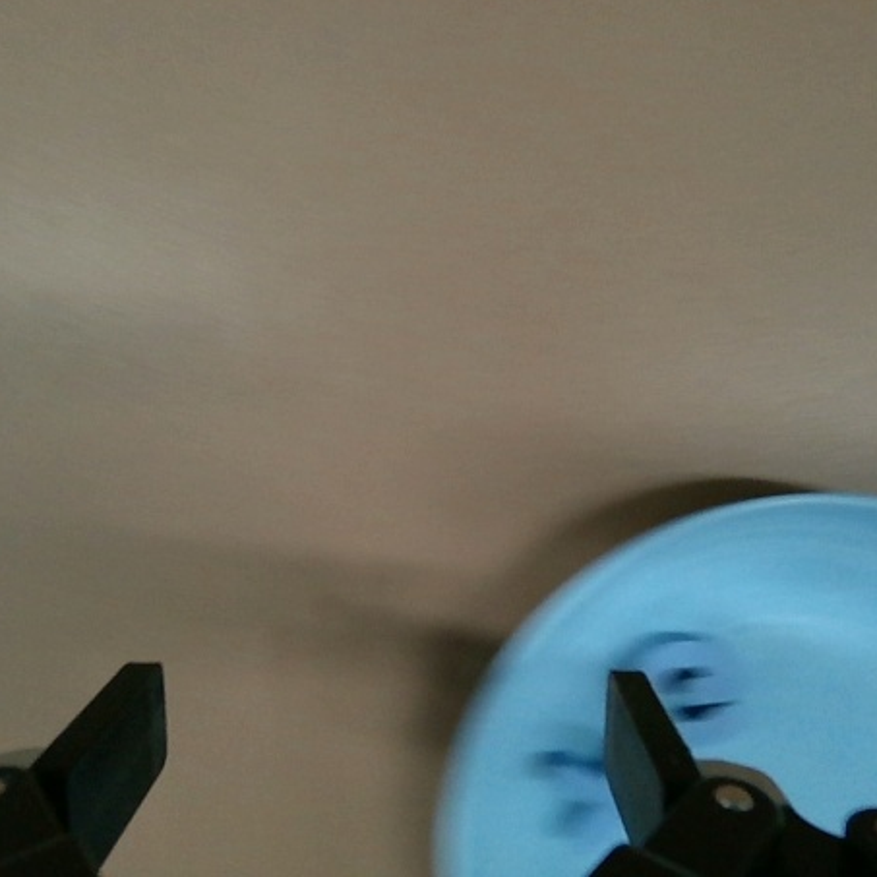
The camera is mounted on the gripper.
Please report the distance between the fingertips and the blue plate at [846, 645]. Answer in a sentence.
The Euclidean distance from the gripper fingertips to the blue plate is 0.142 m.

